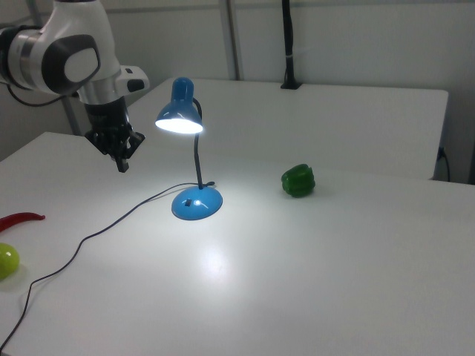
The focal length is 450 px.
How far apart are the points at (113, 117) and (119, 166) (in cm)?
13.5
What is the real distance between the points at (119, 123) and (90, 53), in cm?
16.8
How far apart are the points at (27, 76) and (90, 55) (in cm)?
10.2
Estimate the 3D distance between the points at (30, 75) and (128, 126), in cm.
22.9
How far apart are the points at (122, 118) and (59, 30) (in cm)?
21.0
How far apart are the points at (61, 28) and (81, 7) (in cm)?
4.9
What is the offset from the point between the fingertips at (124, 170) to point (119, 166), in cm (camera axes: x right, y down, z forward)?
-0.6, -0.8, -1.8
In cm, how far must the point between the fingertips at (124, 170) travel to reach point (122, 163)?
2.8
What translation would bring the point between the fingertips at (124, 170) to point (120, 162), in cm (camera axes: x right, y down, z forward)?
-0.1, -1.5, -2.7
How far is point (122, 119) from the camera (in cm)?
86.9
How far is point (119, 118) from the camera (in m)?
0.860
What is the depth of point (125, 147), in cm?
93.7
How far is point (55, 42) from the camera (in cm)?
68.8
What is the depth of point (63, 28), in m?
0.705
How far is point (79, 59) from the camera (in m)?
0.712
